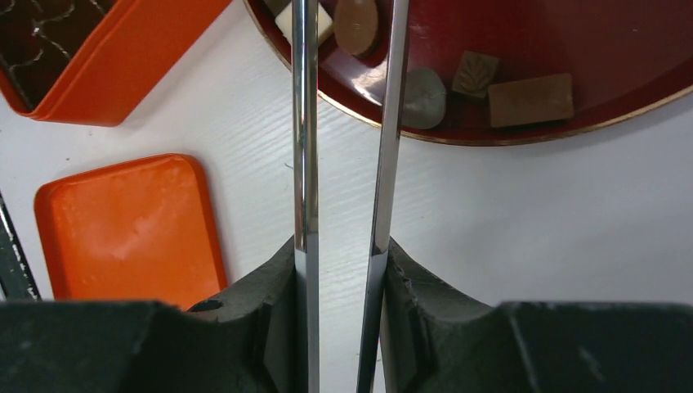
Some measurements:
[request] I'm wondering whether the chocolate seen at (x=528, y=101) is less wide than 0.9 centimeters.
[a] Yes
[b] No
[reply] [b]
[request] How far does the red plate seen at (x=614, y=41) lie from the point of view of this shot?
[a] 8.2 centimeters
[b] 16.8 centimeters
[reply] [b]
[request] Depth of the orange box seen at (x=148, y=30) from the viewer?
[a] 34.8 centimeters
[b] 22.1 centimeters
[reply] [b]
